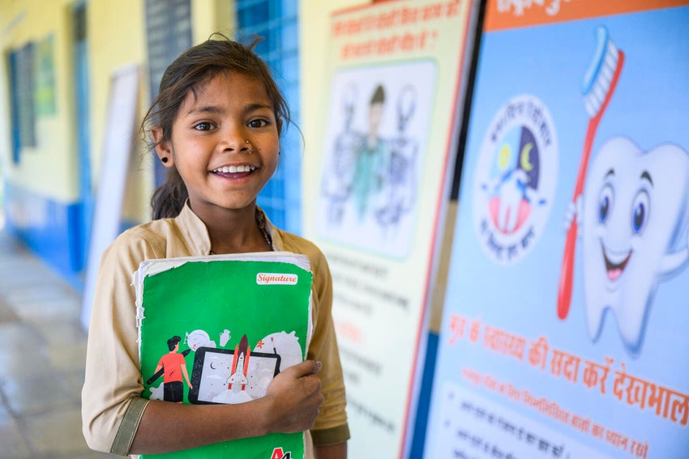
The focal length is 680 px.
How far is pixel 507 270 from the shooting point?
70.3 inches

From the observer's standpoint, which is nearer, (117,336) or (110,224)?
(117,336)

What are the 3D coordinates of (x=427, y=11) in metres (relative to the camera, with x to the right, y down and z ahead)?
(0.26, -0.69, 2.13)

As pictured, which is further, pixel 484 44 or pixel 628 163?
pixel 484 44

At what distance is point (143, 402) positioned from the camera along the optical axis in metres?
0.94

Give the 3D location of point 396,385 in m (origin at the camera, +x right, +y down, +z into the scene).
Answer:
(0.17, 0.50, 2.16)

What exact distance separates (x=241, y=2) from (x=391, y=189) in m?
2.08

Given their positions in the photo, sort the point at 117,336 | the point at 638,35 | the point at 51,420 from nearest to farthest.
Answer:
the point at 117,336 → the point at 638,35 → the point at 51,420

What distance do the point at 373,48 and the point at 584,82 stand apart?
952mm

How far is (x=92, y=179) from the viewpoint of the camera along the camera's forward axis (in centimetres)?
698

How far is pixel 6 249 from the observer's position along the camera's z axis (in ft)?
31.4

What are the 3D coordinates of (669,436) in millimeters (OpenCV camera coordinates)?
(651, 416, 1357)

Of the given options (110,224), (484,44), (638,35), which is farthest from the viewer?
(110,224)

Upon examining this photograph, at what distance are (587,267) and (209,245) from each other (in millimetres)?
928

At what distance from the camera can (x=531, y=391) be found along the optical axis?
1693mm

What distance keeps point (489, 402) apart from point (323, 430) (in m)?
0.75

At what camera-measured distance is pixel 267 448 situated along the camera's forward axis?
1033 mm

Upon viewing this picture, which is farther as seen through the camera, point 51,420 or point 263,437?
point 51,420

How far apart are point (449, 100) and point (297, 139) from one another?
4.68 ft

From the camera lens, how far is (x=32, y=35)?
8.65 metres

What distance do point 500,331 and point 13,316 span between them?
5.11 meters

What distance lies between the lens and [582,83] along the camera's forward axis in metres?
1.59

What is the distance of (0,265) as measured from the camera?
8.37m
